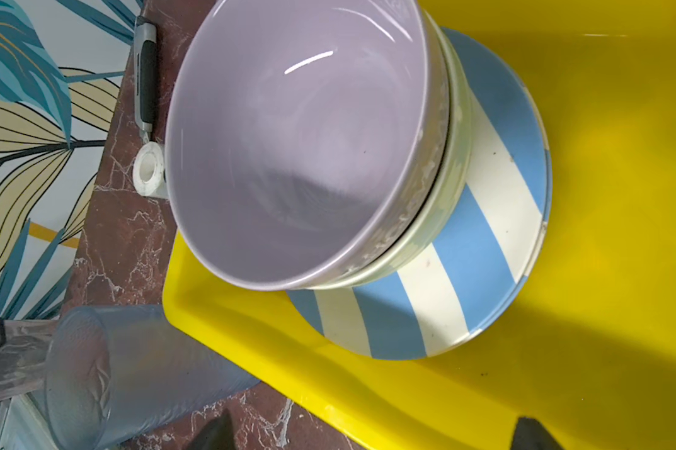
Q: To blur out the white tape roll for privacy, which half of the image should I blur, left or right?
A: left
Q: To slide the white tape roll away from the centre of the photo, which side of it should I push, left or right?
A: right
